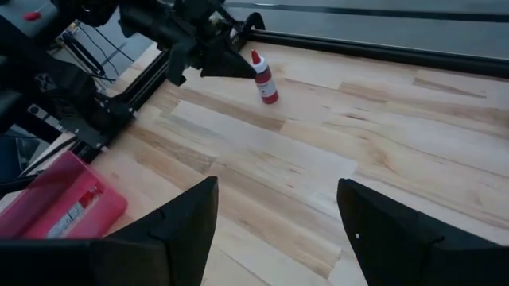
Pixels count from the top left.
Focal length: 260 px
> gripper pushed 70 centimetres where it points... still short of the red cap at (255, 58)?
Nope
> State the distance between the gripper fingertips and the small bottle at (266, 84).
roughly 39.3 centimetres
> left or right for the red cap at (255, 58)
Left, no doubt.
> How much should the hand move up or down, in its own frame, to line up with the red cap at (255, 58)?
Move the gripper 3.8 centimetres up.
